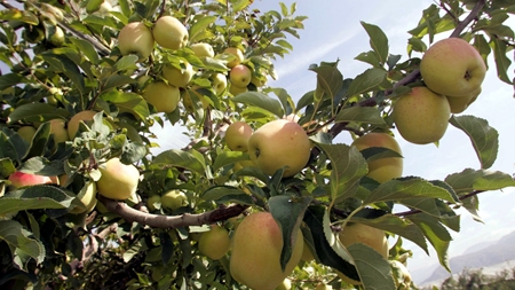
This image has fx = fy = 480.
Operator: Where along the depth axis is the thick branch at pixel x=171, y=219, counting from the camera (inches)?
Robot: I'd say 24.2 in.
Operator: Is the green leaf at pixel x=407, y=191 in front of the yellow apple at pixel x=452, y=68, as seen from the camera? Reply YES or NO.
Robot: YES.
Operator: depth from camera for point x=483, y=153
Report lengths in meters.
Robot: Estimated at 0.566 m.
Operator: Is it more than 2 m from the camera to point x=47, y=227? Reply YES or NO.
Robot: NO.
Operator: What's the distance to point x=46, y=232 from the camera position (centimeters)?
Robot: I'd say 67.6 cm.
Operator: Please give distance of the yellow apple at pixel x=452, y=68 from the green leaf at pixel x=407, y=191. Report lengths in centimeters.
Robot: ~18.7 cm
